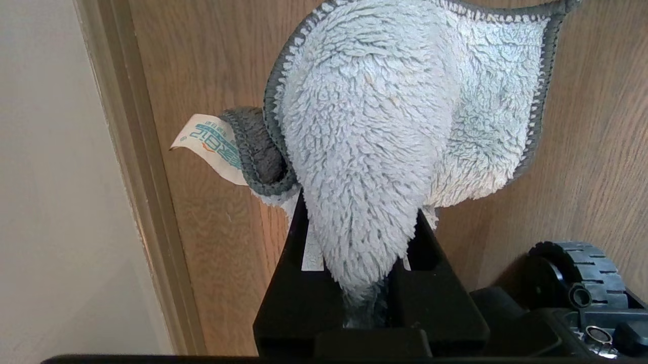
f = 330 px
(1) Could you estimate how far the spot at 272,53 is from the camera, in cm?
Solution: The depth is 42.2 centimetres.
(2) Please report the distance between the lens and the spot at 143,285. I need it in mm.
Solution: Roughly 470 millimetres from the viewpoint.
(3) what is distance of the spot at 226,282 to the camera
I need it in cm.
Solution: Close to 57.8 centimetres.
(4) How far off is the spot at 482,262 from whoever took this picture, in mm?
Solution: That's 549 millimetres.
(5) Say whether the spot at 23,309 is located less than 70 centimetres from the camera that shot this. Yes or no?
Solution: yes
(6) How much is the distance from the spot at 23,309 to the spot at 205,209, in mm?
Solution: It's about 250 millimetres.
